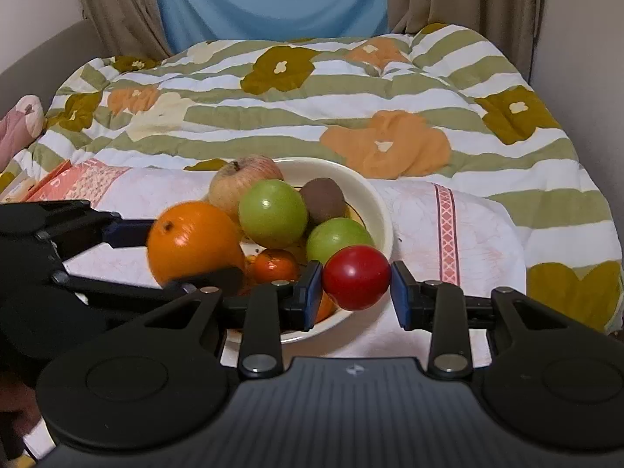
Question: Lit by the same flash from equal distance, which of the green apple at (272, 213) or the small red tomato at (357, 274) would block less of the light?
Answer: the small red tomato

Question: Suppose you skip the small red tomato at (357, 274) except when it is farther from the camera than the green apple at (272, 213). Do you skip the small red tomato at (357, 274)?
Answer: yes

